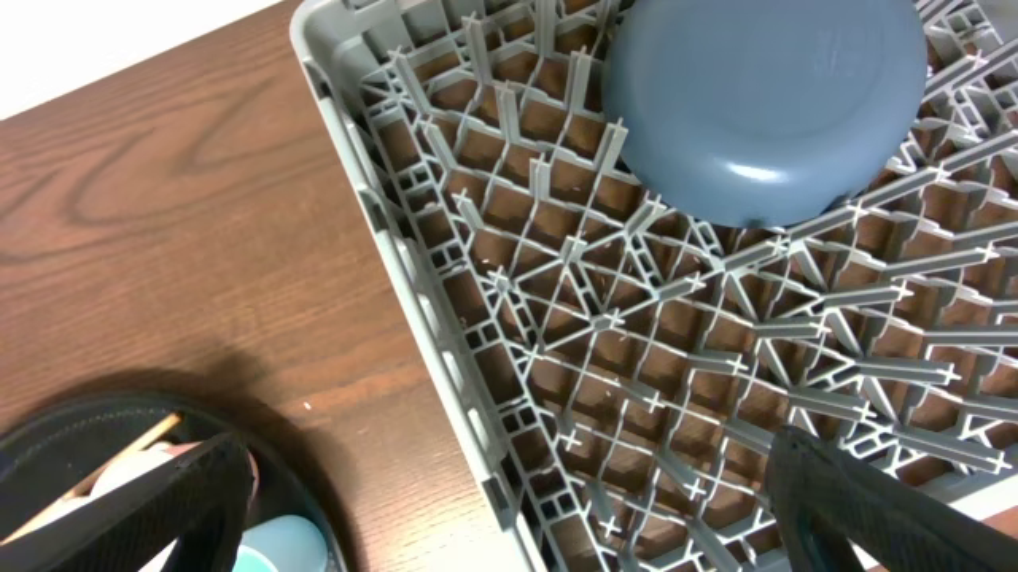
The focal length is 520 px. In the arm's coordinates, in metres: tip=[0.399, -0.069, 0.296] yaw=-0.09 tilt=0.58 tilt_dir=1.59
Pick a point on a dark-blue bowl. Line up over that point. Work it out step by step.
Dark-blue bowl: at (764, 96)
Going straight down, the gripper lands at: (532, 387)
Gap right in the image: about 0.140 m
Gap up in the image: about 0.177 m
Image right, in the arm's axes = (cos(yaw), sin(yaw)) = (cos(-0.09), sin(-0.09)) = (0.996, -0.090)
Image up, in the arm's axes = (-sin(yaw), cos(yaw)) = (0.090, 0.996)
Move = gap right * image right + gap up * image up = 0.140 * (0.996, -0.090) + 0.177 * (0.090, 0.996) = (0.155, 0.164) m
Goal = tip + move = (0.399, -0.069) + (0.155, 0.164) = (0.554, 0.095) m
Distance to move = sqrt(0.155^2 + 0.164^2) = 0.226 m
Already lined up (within 0.02 m)? 0.226 >= 0.02, so no
